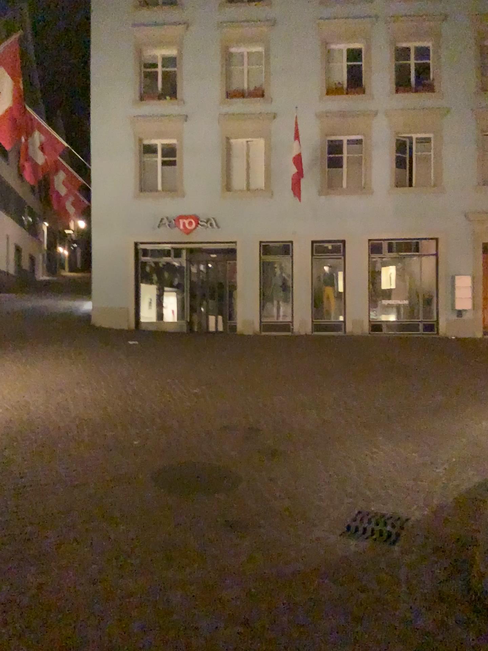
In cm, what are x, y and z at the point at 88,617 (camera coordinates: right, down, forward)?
(-70, 137, 247)

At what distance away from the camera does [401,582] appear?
2.83 m

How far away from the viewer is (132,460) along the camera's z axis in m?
4.59

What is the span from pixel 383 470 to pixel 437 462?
48cm

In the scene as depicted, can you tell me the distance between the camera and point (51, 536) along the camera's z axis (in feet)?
10.5

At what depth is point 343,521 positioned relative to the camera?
3.60 metres

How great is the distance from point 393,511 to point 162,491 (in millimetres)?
1658

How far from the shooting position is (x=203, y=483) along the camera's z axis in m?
4.15

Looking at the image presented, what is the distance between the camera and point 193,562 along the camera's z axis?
2.98 m

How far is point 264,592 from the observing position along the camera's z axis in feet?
8.88

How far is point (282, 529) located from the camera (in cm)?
344

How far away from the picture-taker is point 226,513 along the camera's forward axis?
3.63 m

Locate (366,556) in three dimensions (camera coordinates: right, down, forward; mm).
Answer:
(708, 1371, 3109)

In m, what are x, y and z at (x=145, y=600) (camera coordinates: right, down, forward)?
(-0.47, 1.36, 2.61)
